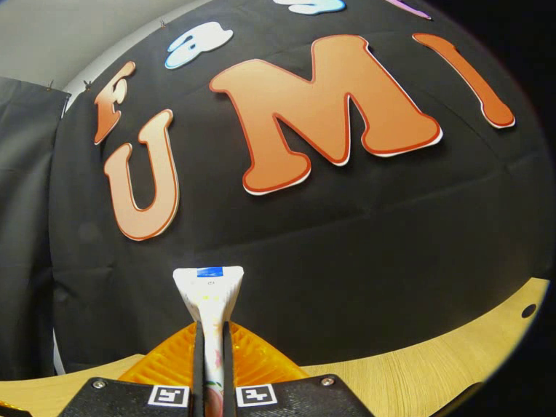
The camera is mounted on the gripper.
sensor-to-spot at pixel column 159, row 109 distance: 473 mm
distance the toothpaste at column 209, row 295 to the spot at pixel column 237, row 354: 57 mm
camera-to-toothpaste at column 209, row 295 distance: 136 mm
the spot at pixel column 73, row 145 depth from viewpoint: 568 mm
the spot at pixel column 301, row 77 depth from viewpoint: 359 mm
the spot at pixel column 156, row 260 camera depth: 440 mm
